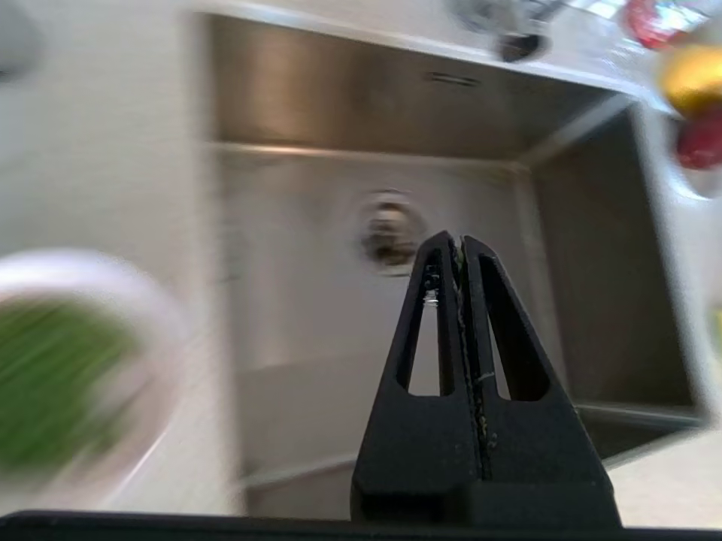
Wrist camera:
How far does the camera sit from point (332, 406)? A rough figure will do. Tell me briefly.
About 472 mm.

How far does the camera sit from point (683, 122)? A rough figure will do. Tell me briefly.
About 566 mm.

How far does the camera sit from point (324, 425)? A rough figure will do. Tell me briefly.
About 468 mm.

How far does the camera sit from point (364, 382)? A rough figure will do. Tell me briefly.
About 486 mm.

